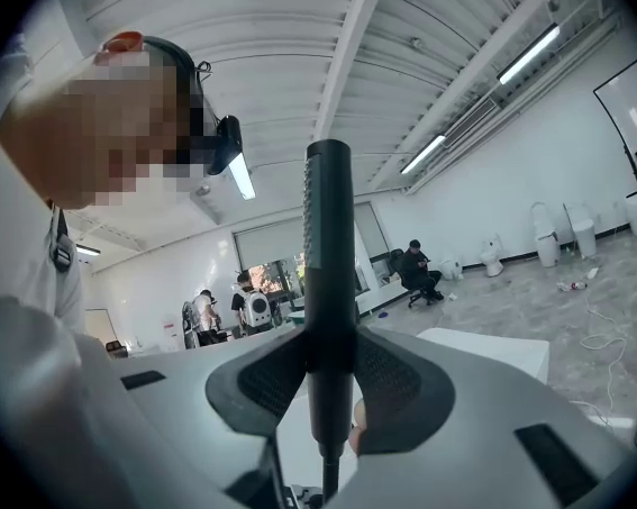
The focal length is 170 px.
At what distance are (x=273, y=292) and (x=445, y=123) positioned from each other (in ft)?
15.345

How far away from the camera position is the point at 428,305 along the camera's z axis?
2.710m

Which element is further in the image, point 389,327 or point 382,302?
point 382,302

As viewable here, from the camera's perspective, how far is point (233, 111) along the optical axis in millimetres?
1274

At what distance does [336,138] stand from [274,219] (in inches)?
82.59

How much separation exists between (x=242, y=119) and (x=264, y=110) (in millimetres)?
255

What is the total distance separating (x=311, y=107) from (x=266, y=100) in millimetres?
506

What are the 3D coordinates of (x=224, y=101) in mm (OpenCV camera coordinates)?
(-910, -1402, 1129)

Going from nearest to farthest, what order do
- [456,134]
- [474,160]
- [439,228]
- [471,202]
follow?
[456,134]
[474,160]
[471,202]
[439,228]

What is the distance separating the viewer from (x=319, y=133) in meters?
1.749

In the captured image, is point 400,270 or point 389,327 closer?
point 389,327

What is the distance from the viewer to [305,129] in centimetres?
181.1

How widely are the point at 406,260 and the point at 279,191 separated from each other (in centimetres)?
269.2

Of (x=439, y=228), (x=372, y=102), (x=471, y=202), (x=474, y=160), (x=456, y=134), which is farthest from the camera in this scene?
(x=439, y=228)

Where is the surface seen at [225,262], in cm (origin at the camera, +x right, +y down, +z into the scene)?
(-188.4, 17.2, 322.3)

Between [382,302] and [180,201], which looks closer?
[180,201]

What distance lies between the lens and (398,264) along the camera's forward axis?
3168 mm

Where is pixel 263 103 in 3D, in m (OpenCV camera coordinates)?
(-0.578, -1.492, 1.306)

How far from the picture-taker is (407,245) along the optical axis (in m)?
4.059

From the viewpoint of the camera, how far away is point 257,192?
284.4 cm

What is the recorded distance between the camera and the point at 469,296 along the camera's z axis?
86.68 inches

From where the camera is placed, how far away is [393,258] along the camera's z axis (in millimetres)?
3409

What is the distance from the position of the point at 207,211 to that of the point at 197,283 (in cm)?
147.4
